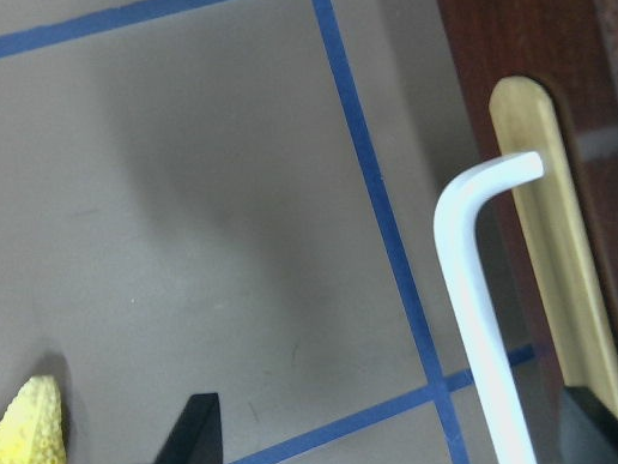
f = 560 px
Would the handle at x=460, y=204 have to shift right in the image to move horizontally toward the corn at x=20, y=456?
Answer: no
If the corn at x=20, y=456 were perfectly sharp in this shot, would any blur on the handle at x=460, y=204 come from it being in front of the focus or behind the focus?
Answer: in front of the focus
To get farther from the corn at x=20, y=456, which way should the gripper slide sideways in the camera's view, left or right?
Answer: right
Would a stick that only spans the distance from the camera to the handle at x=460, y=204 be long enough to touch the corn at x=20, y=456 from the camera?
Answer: no
